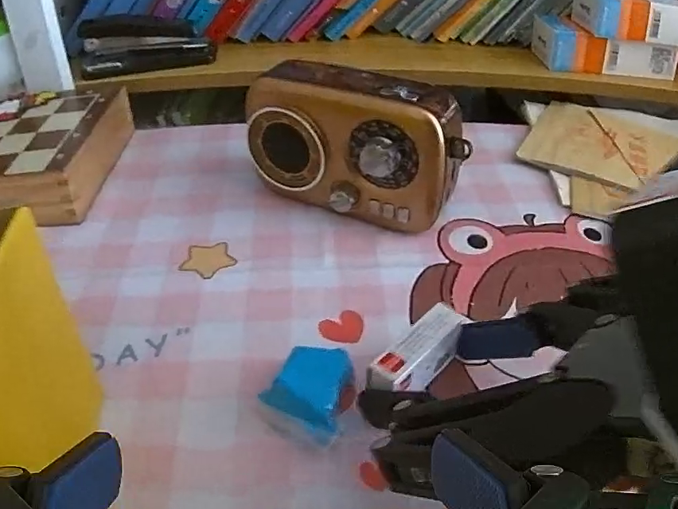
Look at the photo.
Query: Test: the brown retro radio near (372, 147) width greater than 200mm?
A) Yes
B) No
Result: B
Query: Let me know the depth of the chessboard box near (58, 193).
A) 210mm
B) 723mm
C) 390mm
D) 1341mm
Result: C
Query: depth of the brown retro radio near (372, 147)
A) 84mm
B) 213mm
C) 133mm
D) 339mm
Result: D
